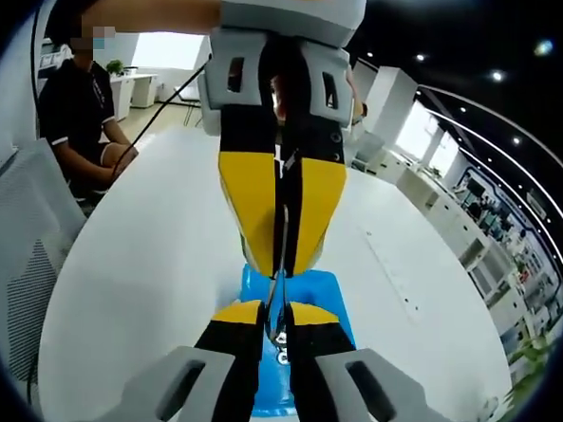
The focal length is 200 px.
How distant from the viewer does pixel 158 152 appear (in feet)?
1.44

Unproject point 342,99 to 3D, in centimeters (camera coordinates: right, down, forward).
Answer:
(3.1, -5.7, 8.7)

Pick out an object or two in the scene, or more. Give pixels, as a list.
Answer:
- tweezers [275,298]
- seated person [77,112]

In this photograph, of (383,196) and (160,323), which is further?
(383,196)

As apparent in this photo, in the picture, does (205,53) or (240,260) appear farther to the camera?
(205,53)

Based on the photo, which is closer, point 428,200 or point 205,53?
point 428,200

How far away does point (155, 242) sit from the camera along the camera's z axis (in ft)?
0.80

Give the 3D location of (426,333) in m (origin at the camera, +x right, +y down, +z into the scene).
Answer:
(0.290, 0.241, 0.262)

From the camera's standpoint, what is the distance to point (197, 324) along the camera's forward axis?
7.22 inches

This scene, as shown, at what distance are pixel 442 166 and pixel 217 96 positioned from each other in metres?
6.32

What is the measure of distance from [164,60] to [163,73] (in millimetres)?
324

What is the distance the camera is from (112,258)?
19.1cm

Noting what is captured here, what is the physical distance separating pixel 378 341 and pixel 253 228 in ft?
0.98

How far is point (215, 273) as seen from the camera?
0.25m

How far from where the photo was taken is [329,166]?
0.258 ft

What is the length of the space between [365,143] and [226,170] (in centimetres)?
233.7

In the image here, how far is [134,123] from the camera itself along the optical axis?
2279mm

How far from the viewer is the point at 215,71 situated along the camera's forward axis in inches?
2.81
